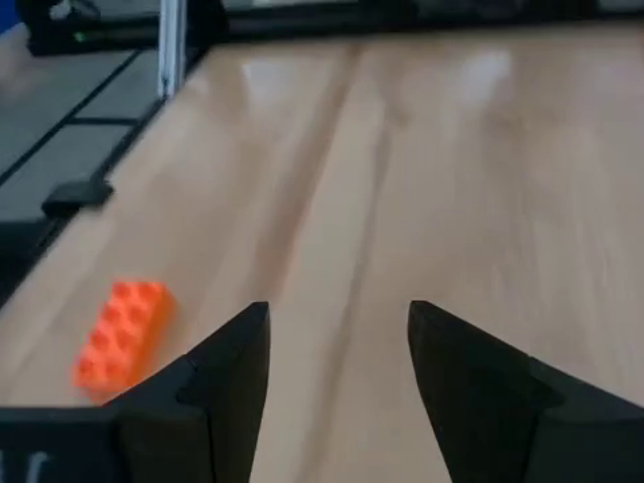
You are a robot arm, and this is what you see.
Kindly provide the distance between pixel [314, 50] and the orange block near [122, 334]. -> 35.8cm.
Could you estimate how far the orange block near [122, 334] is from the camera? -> 22.2cm.
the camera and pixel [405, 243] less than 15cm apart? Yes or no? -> No.
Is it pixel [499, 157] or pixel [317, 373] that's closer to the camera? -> Pixel [317, 373].
